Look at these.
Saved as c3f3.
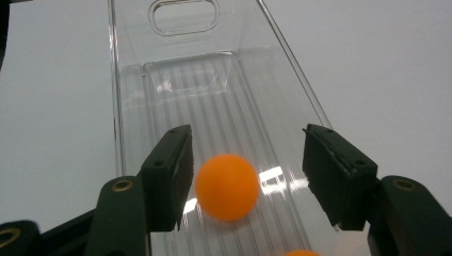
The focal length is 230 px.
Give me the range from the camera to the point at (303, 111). The depth is 205 mm.
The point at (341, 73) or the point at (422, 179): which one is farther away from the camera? The more distant is the point at (341, 73).
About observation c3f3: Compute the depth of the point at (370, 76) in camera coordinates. 229 mm or so.
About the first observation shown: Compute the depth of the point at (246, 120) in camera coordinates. The point at (246, 120) sits about 197 mm away.
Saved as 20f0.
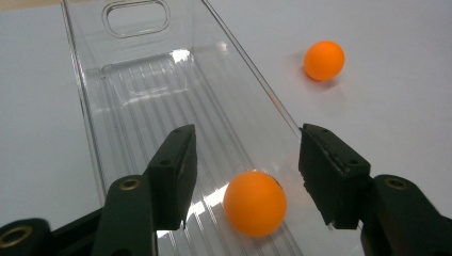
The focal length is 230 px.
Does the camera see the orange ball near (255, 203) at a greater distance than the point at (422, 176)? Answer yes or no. no
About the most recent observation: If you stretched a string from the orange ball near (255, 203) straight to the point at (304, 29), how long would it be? They're about 250 mm apart.
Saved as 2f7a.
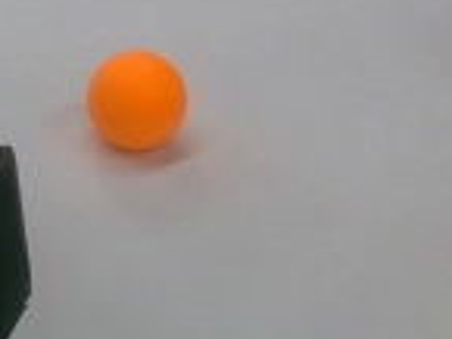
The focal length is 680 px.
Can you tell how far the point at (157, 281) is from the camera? Its depth is about 222 mm.
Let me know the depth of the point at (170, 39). It's about 376 mm away.
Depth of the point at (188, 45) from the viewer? The depth is 375 mm.
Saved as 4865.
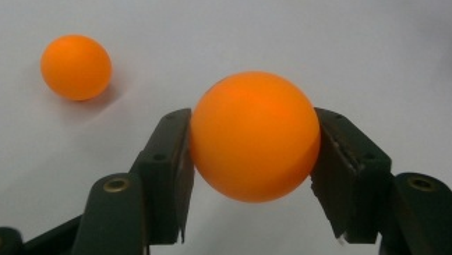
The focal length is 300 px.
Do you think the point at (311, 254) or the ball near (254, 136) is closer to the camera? It's the ball near (254, 136).
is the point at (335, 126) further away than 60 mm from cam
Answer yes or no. yes
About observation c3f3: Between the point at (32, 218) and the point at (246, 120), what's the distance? The distance is about 169 mm.
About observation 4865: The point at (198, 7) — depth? The point at (198, 7) sits about 259 mm away.
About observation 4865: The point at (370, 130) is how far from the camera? The depth is 232 mm.
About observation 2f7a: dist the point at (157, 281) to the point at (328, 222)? Close to 73 mm.
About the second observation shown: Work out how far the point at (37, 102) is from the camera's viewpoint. About 200 mm from the camera.
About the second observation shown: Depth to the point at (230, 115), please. 214 mm, roughly.
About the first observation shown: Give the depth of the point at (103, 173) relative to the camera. It's roughly 172 mm from the lens.
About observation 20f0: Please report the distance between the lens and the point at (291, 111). The depth is 226 mm.
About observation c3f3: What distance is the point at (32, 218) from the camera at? That's 156 mm.
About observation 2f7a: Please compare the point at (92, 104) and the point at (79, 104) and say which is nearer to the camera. The point at (92, 104) sits closer.
